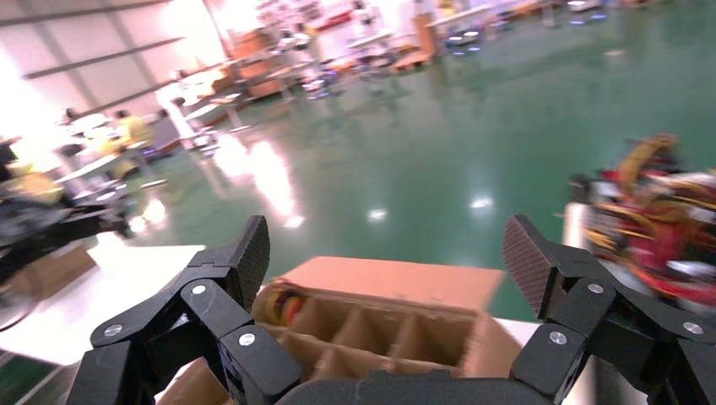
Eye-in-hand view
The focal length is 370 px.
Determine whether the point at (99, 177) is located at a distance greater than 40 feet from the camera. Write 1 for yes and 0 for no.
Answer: 0
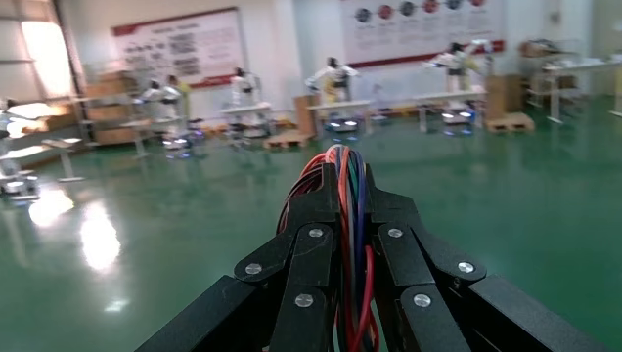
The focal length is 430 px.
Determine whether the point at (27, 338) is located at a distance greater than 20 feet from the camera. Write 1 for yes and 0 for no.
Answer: 0
